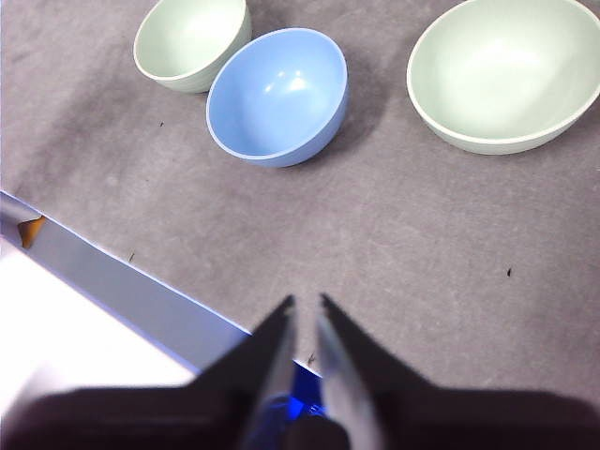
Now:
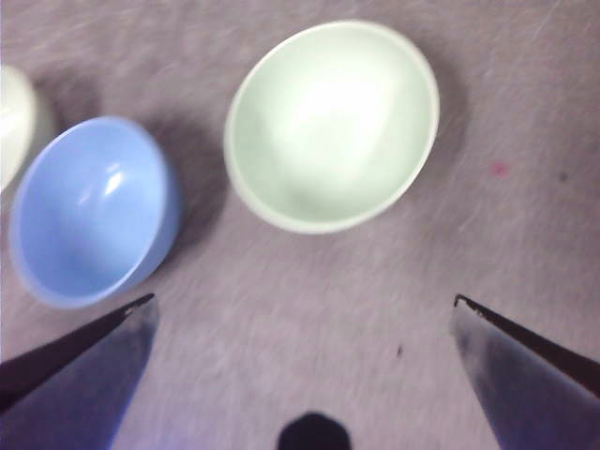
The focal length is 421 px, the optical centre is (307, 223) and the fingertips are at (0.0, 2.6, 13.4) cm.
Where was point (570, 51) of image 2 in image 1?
out of view
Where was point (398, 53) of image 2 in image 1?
[579, 25]
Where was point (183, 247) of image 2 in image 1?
[332, 151]
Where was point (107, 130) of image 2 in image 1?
[306, 38]
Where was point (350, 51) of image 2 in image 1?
[531, 19]
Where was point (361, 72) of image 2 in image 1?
[534, 40]
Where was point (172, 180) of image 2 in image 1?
[349, 88]
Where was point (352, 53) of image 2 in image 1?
[533, 22]
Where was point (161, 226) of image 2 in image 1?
[329, 122]
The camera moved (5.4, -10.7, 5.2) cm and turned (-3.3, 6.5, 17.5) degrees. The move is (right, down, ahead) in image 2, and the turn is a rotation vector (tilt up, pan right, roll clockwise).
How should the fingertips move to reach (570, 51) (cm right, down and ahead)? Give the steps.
Same point in image 1: out of view, so can't triangulate
Estimated depth ≈ 28.1 cm
Right of the camera = (x - centre x) * depth / focal length = (570 - 307) * 28.1 / 421 = 17.6 cm
Down from the camera = (y - centre y) * depth / focal length = (51 - 223) * 28.1 / 421 = -11.5 cm
Offset = (right, down, depth) - fingertips = (17.6, -11.5, 28.1) - (0.0, 2.6, 13.4) = (17.6, -14.1, 14.7) cm
Would the fingertips close on that exact spot? no
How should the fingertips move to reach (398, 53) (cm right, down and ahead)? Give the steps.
Same point in image 1: (579, 25)
Lens distortion: small
With the camera's turn undone = (579, 25) rotated by (3.3, -6.5, -17.5) degrees = (452, -58)
Shift in y = -58 - 53 = -111 px
Pixels from centre = -58 - 223 = -281 px
Depth = (focal length * move down - pixels from centre * move ahead) / shift = (421 * (-10.7) - (-281) * 5.2) / (-111) = (-4504.7 - (-1461.2)) / (-111) = -3043.5 / (-111) = 27.4 cm
Right of the camera = (x - centre x) * depth / focal length = (398 - 307) * 27.4 / 421 = 5.9 cm
Down from the camera = (y - centre y) * depth / focal length = (53 - 223) * 27.4 / 421 = -11.1 cm
Offset = (right, down, depth) - fingertips = (5.9, -11.1, 27.4) - (0.0, 2.6, 13.4) = (5.9, -13.7, 14.0) cm
Would the fingertips close on that exact spot? no
